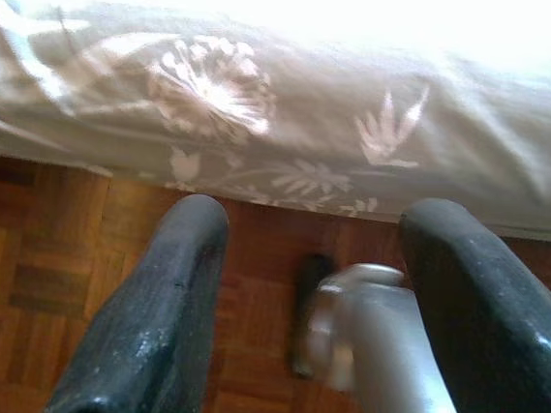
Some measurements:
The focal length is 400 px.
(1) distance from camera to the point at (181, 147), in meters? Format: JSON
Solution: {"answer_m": 0.314}
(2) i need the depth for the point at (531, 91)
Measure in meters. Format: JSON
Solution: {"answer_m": 0.246}
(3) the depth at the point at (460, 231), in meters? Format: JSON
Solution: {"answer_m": 0.078}
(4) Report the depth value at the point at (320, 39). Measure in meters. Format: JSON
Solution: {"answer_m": 0.248}
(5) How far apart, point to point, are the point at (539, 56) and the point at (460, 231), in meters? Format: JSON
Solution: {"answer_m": 0.236}
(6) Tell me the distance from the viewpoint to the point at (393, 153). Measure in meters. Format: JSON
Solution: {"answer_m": 0.281}
